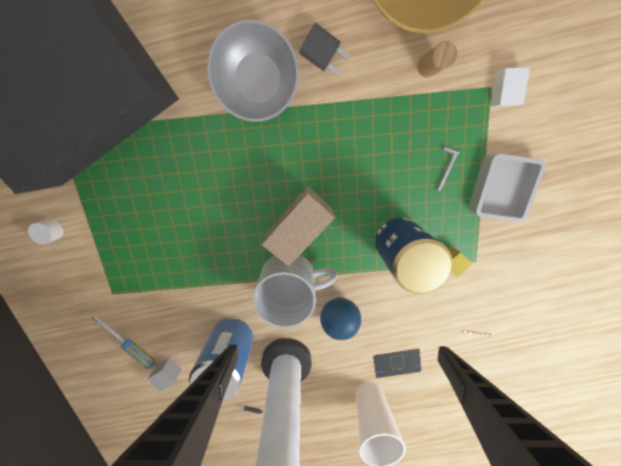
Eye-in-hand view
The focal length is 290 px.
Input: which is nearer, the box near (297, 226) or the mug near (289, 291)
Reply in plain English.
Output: The nearer to the camera, of the box near (297, 226) and the mug near (289, 291), is the box.
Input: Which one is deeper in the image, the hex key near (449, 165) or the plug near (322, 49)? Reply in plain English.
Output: When the plug near (322, 49) and the hex key near (449, 165) are compared by camera distance, the farther is the hex key.
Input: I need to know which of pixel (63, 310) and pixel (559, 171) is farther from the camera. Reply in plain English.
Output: Between pixel (63, 310) and pixel (559, 171), the one lying at greater depth is pixel (63, 310).
